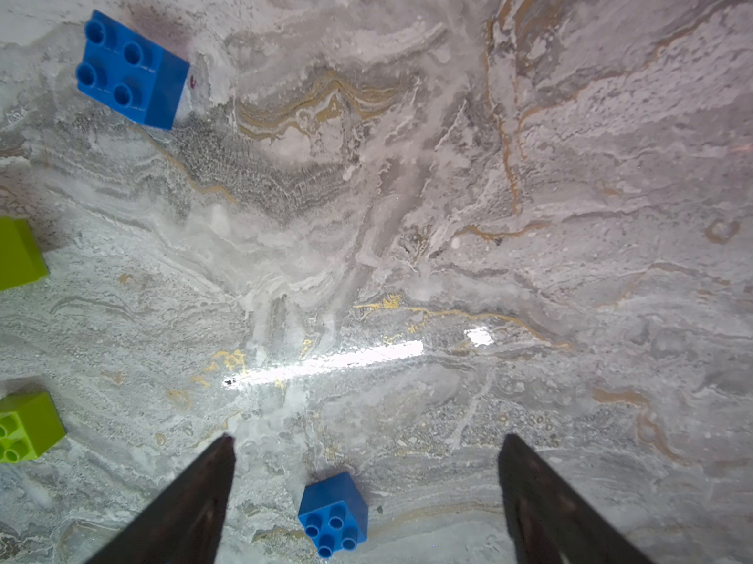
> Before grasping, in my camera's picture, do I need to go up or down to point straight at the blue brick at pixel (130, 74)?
up
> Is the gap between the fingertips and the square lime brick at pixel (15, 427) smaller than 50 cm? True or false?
true
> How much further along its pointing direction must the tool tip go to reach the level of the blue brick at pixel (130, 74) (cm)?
9
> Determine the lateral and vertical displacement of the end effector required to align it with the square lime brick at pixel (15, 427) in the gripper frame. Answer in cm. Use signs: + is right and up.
(-21, -7)
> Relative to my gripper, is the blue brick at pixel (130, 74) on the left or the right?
left
